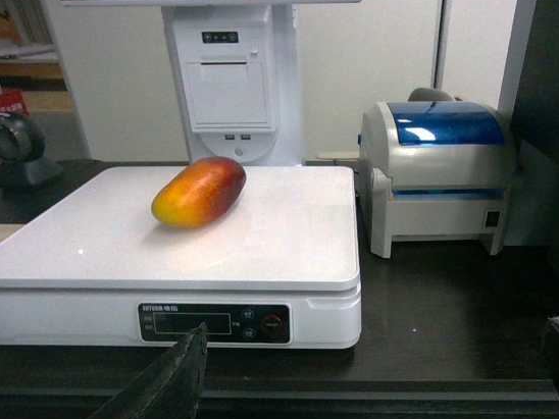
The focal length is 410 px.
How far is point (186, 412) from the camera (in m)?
0.088
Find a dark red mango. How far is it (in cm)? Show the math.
Position in the image: (199, 192)
Edge pixels: (180, 171), (220, 216)
Apparent size = sqrt((220 - 180)^2 + (216 - 171)^2) = 60 px
Actual size: about 6.0 cm
Depth = focal length * actual size / apparent size = 410 * 6.0 / 60 = 41.0 cm
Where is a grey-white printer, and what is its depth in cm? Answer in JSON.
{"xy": [437, 176], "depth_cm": 49.0}
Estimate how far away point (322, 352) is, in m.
0.399
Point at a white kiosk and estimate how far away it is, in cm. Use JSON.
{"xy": [234, 79], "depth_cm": 57.2}
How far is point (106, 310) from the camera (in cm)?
36.2
